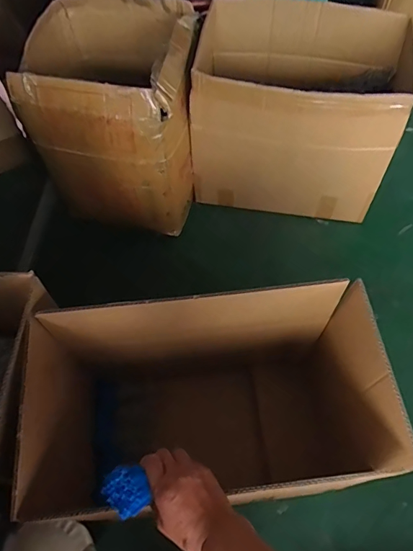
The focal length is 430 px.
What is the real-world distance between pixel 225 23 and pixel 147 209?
0.532 metres

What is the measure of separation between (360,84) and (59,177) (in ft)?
2.865

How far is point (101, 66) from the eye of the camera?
121.1 cm

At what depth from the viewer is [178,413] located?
1094 millimetres

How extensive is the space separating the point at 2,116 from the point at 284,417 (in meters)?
1.109

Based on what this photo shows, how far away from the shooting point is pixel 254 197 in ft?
4.221

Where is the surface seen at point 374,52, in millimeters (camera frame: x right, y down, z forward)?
(451, -596, 1171)

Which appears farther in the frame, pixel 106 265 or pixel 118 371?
pixel 106 265

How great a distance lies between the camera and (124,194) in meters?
1.180

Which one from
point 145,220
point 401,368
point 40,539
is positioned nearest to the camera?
point 40,539

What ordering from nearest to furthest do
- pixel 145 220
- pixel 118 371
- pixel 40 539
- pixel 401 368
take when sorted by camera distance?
pixel 40 539 → pixel 118 371 → pixel 401 368 → pixel 145 220

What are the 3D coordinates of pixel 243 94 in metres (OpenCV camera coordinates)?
(0.084, -0.409, 0.990)

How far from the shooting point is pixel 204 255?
4.332 feet

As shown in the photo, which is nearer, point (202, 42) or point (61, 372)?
point (61, 372)

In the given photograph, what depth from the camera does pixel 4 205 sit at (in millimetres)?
1461

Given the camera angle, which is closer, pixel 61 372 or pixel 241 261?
pixel 61 372

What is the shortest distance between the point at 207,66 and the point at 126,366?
87.8cm

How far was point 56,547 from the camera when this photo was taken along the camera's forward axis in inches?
30.81

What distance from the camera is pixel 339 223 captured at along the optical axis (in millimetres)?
1309

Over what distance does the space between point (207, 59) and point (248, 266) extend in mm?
601

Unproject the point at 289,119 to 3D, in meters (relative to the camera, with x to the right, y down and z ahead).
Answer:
(0.197, -0.370, 1.032)

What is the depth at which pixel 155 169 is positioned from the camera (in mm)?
1056

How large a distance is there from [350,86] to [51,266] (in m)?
1.009
